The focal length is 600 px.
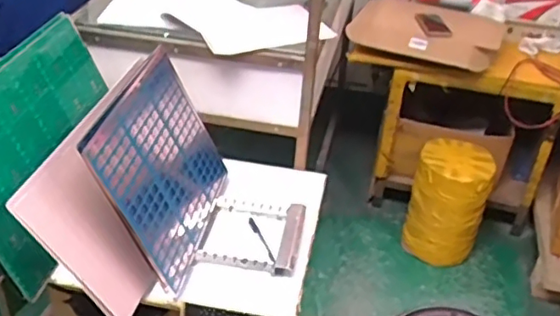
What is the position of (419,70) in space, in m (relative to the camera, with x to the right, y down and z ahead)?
(0.405, -0.255, 1.736)

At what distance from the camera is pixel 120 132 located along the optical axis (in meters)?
1.00

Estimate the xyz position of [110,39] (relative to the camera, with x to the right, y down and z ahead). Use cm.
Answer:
(-37.1, -26.0, 131.4)

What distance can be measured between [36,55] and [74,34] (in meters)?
0.14

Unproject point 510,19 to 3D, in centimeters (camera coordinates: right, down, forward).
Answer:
(70.8, -42.4, 184.2)

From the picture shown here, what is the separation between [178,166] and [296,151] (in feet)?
1.07

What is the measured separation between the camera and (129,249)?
103.9cm

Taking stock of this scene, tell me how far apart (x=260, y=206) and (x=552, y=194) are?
1.01 meters

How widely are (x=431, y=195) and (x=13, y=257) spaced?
1.13m

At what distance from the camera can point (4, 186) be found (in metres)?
1.01

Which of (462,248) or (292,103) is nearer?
(292,103)

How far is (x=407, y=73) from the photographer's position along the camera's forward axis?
177.4 cm

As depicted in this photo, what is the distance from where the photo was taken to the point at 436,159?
5.751 feet

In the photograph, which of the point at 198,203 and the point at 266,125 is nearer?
the point at 198,203

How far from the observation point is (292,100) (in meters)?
1.32

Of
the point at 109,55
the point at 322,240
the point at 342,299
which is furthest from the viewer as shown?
the point at 322,240

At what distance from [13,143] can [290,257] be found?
0.54 meters

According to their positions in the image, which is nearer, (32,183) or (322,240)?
(32,183)

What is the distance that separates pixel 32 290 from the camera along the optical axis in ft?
3.45

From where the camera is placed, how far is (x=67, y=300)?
1164 millimetres

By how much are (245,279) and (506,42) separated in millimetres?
1232

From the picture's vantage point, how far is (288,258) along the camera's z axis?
1.15 m

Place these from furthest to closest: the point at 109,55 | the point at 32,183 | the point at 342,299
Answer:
the point at 342,299
the point at 109,55
the point at 32,183
